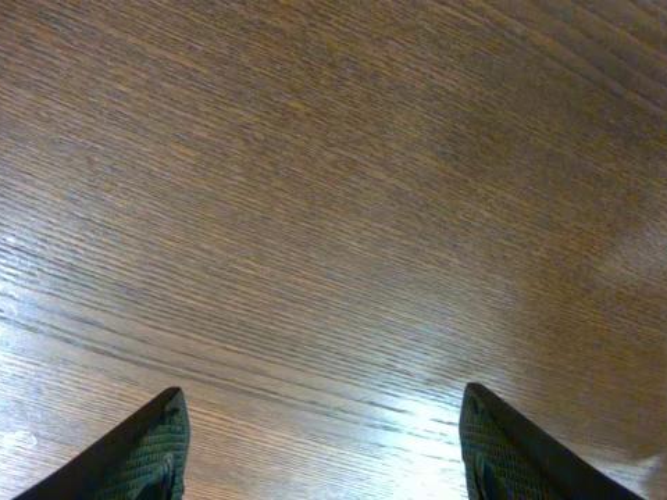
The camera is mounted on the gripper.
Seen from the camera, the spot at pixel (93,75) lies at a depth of 14.2 centimeters.
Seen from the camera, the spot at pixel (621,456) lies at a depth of 21.6 centimeters.
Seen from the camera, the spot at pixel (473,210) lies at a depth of 16.6 centimeters.
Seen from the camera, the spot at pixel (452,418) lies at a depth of 20.2 centimeters.
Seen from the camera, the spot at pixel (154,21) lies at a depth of 13.7 centimeters.
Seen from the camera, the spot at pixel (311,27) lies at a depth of 14.1 centimeters.
